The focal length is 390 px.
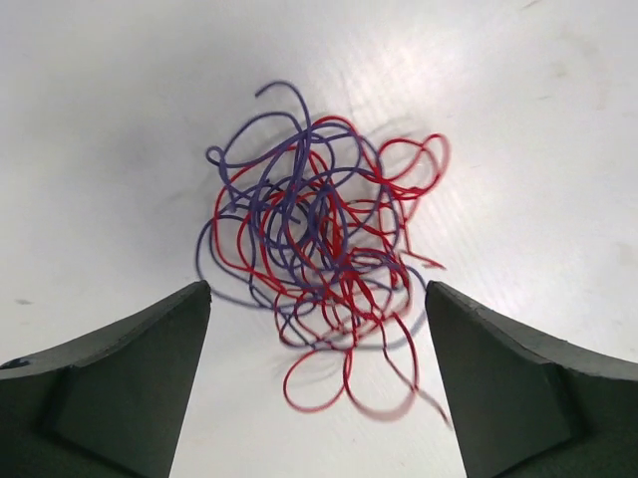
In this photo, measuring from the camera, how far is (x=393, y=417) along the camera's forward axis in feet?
0.844

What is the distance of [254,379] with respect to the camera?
0.779 ft

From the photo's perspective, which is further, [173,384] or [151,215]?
[151,215]

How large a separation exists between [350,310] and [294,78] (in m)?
0.127

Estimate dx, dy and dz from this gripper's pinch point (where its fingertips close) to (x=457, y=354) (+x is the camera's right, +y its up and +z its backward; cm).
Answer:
(4.2, -1.6, 3.2)

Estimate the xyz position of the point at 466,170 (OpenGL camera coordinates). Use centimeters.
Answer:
(7.5, 3.9, -20.3)

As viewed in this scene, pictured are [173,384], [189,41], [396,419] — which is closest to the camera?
[173,384]

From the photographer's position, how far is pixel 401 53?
182 mm

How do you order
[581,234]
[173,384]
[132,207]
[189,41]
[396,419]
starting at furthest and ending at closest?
[396,419], [581,234], [132,207], [189,41], [173,384]

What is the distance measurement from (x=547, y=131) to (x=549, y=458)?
0.178m

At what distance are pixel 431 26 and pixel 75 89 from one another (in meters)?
0.165

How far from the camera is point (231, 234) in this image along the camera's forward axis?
205 mm

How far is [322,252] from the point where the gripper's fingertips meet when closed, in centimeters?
5.9

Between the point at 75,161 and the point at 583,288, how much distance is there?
289 millimetres

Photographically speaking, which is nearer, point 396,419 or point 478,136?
point 478,136

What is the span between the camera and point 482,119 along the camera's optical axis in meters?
0.195

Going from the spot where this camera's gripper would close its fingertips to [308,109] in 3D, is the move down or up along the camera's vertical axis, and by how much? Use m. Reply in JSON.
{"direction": "up", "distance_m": 0.082}

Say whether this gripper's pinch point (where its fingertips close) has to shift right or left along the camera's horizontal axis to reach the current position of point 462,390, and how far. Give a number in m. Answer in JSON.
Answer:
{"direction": "right", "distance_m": 0.043}

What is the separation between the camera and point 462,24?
17.9cm

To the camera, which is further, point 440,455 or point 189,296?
point 440,455

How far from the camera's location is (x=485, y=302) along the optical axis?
232mm

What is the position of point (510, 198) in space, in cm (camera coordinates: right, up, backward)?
(10.3, 2.5, -21.1)

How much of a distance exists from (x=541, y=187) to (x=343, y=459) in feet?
0.703

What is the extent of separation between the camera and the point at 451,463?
0.908 feet

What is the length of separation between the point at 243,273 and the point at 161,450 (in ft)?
0.377

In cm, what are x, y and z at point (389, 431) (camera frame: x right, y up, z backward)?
(4.6, -12.5, -26.1)

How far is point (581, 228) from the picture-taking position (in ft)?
0.724
